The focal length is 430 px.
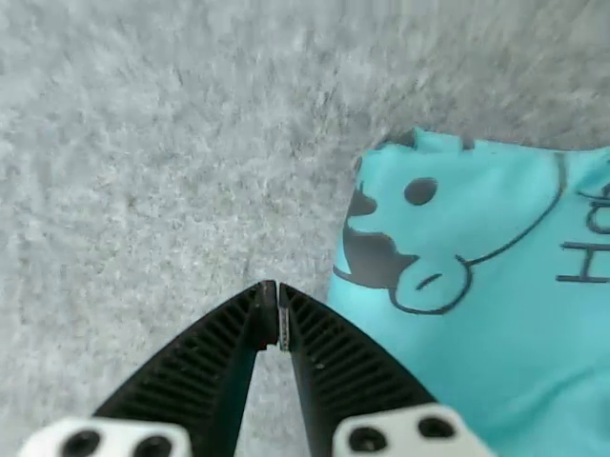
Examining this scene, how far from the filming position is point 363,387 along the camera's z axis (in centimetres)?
8.7

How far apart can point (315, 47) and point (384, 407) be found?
0.402 feet

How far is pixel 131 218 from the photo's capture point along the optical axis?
173 millimetres

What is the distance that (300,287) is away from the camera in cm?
18.4

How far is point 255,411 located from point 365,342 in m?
0.125

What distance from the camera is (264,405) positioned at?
0.202 m

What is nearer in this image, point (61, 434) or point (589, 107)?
point (61, 434)

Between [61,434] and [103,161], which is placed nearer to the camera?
[61,434]

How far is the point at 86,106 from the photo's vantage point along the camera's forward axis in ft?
0.526

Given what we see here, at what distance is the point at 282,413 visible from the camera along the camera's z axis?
204 mm

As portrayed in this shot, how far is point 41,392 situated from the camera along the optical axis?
0.198 metres

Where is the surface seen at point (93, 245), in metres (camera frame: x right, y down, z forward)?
(-0.081, 0.009, 0.177)

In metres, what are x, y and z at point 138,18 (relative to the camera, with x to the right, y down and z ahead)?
(-0.054, -0.071, 0.151)

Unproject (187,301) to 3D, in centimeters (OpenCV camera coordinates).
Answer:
(-4.5, 3.3, 18.5)

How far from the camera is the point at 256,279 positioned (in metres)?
0.182

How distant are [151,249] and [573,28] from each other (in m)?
0.179

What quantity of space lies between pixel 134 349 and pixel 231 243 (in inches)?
2.61

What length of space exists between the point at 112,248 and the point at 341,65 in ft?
0.377

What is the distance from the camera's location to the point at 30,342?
0.621 feet
